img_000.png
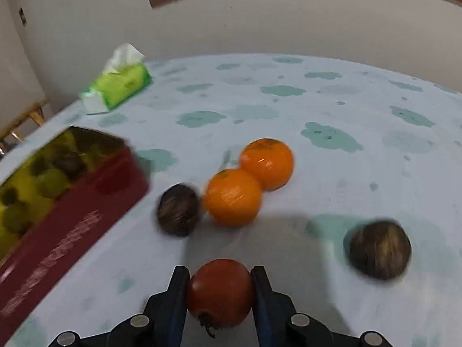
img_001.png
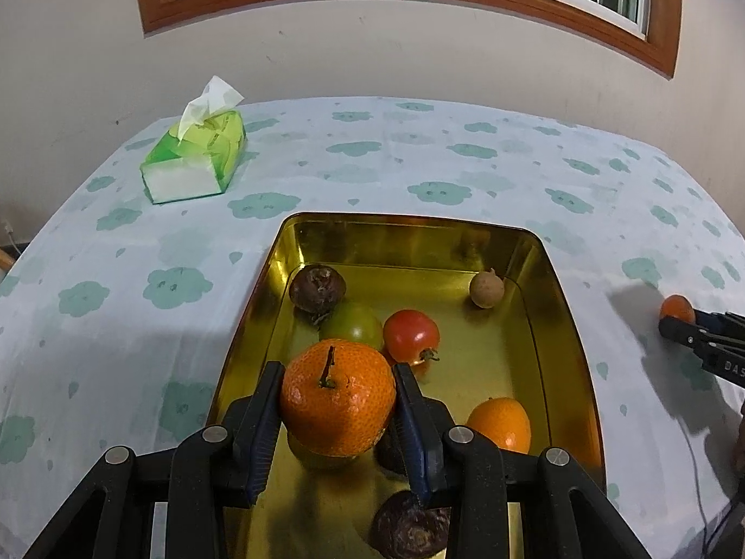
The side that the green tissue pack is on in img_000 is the left.
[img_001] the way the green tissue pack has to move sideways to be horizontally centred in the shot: right.
